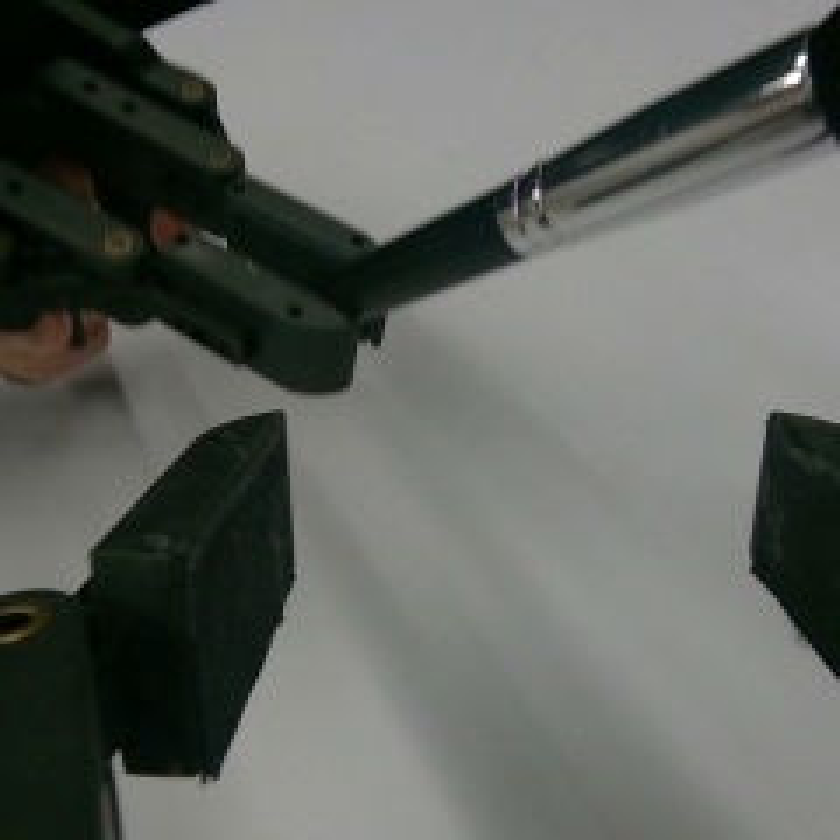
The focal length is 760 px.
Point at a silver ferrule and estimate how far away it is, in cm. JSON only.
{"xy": [736, 124], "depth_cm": 8.4}
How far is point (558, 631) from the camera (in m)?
0.18
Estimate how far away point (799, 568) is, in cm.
9.0
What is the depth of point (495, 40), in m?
0.36
